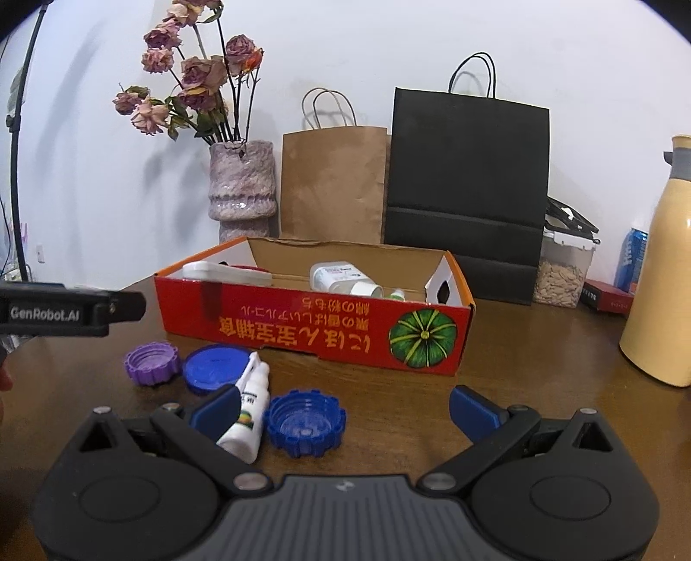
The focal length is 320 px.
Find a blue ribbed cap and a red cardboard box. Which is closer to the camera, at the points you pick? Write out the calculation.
Blue ribbed cap: pixel (305, 422), depth ~ 20.2 cm
Red cardboard box: pixel (319, 319), depth ~ 28.0 cm
Depths: 20.2 < 28.0
Closer: blue ribbed cap
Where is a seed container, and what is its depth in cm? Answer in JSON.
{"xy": [561, 276], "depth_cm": 43.9}
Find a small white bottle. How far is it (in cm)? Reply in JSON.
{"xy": [250, 414], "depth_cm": 19.0}
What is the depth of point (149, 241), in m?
0.751
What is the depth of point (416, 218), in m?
0.464
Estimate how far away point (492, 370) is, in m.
0.290
